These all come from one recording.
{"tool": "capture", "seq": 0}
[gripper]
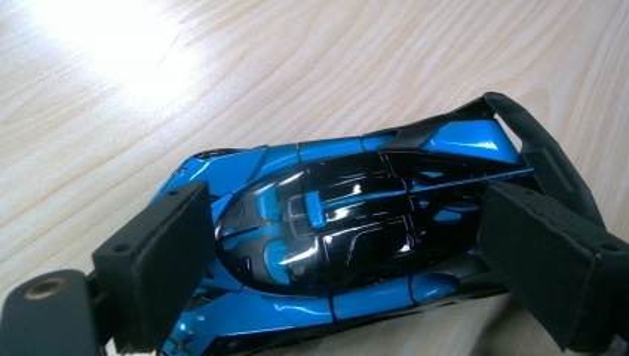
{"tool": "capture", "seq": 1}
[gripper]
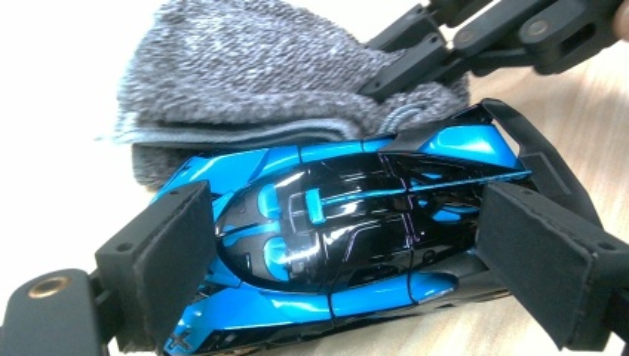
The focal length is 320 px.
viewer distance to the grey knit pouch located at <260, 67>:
0.124 metres
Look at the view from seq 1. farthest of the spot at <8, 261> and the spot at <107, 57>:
the spot at <107, 57>
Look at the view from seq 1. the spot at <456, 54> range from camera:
0.122 metres
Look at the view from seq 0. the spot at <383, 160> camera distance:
0.105 metres
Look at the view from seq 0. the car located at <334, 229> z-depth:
0.092 metres
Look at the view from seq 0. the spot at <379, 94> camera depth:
0.165 metres
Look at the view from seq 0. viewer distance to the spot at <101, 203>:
0.129 metres
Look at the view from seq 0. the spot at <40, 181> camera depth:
0.132 metres
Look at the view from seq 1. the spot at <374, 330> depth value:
0.109 metres
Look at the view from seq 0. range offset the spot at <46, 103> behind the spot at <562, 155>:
0.042 metres
